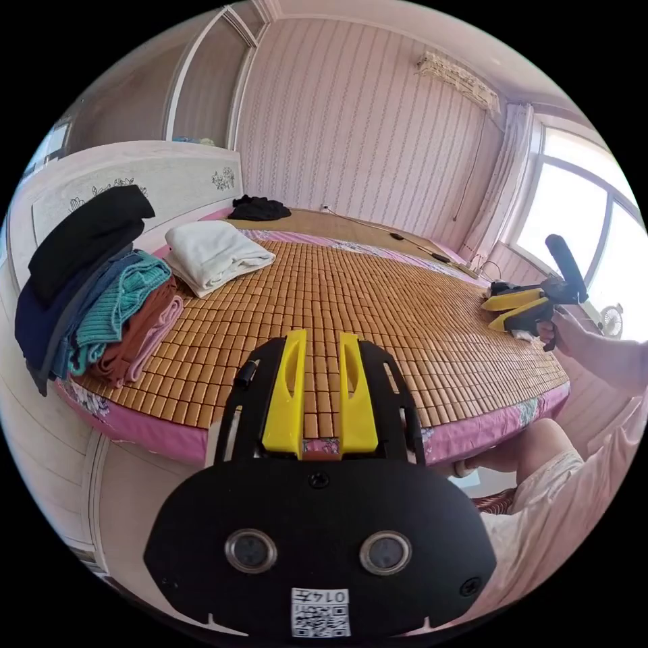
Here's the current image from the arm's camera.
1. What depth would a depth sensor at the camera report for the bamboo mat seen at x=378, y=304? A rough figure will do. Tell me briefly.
55cm or so.
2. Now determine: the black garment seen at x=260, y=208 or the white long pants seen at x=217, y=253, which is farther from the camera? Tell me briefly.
The black garment.
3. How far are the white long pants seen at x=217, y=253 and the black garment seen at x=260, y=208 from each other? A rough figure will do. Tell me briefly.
Somewhere around 100cm.
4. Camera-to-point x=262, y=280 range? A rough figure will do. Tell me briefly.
Approximately 53cm.
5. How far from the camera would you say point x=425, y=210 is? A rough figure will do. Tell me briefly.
About 157cm from the camera.
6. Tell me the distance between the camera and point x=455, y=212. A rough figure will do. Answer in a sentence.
Its depth is about 154cm.
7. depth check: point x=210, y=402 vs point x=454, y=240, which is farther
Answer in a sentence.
It's point x=454, y=240.
